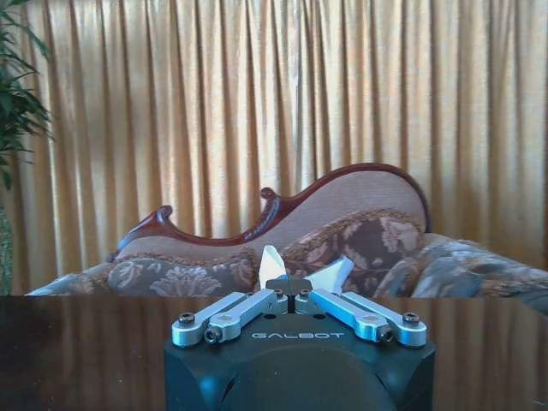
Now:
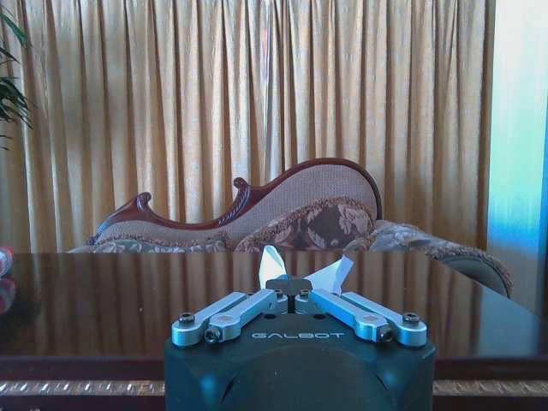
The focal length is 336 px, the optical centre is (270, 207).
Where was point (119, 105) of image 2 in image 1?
[142, 114]
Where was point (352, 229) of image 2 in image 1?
[398, 246]
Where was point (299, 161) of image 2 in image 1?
[333, 168]
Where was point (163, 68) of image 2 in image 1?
[185, 72]
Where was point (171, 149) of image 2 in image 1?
[195, 158]
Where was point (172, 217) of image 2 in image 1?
[197, 232]
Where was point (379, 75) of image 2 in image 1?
[422, 68]
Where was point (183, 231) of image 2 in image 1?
[207, 247]
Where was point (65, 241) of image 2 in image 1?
[90, 255]
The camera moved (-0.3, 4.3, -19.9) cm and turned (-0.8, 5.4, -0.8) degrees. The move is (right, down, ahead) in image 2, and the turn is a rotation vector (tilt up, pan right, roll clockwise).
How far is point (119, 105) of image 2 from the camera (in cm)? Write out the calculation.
Same point in image 1: (142, 114)
Lens distortion: small
Corrected for the turn = (142, 114) rotated by (0.8, -5.4, 0.8) degrees = (105, 103)
Parallax in x = 105 - 119 = -14 px
Pixels from centre = 105 - 270 = -165 px
Depth = (focal length × move right - pixels from centre × move ahead) / parallax = (336 × (-0.3) - (-165) × (-19.9)) / (-14) = (-100.8 - 3283.5) / (-14) = -3384.3 / (-14) = 241.7 cm
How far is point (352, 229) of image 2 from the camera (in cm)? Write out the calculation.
Same point in image 1: (398, 246)
Lens distortion: small
Corrected for the turn = (398, 246) rotated by (0.8, -5.4, 0.8) degrees = (362, 242)
Parallax in y = 242 - 229 = 13 px
Pixels from centre = 242 - 207 = 35 px
Depth = (focal length × move down - pixels from centre × move ahead) / parallax = (336 × 4.3 - 35 × (-19.9)) / 13 = (1444.8 - (-696.5)) / 13 = 2141.3 / 13 = 164.7 cm
